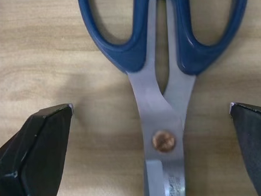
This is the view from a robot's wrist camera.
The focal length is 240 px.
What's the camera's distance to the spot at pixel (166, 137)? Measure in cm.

Approx. 10.3 centimeters

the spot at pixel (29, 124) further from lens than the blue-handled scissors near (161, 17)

No

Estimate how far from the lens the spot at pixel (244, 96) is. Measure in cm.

Approx. 11.0 centimeters

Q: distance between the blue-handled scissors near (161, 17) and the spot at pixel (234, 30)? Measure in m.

Approx. 0.035 meters

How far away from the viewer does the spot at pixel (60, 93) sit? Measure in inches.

Approx. 4.6 inches

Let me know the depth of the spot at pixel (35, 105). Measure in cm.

Approx. 11.7 centimeters

